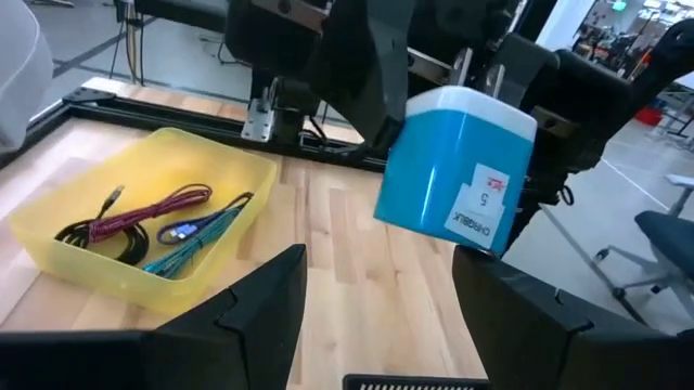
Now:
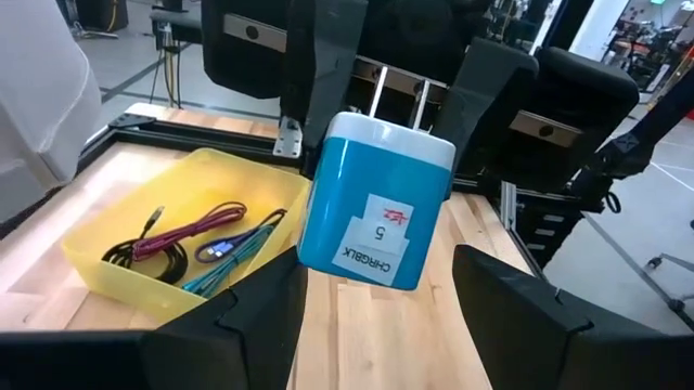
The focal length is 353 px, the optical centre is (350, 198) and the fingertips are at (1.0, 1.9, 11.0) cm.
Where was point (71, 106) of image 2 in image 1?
[18, 69]
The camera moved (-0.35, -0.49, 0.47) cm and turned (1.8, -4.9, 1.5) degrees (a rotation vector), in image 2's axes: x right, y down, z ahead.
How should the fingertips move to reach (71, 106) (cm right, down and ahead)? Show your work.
In image 1: (18, 69)
Lens distortion: small
Corrected for the turn = (18, 69) rotated by (-1.8, 4.9, -1.5) degrees = (71, 98)
Disparity in y = 98 - 106 = -8 px, too small to triangulate
Estimated depth ~ 14.4 cm
Right of the camera ~ -11.6 cm
Down from the camera ~ -3.8 cm
From the fingertips = (right, down, depth) - fingertips = (-11.6, -3.8, 14.4) - (1.0, 1.9, 11.0) = (-12.6, -5.7, 3.4) cm
Between the fingers? no
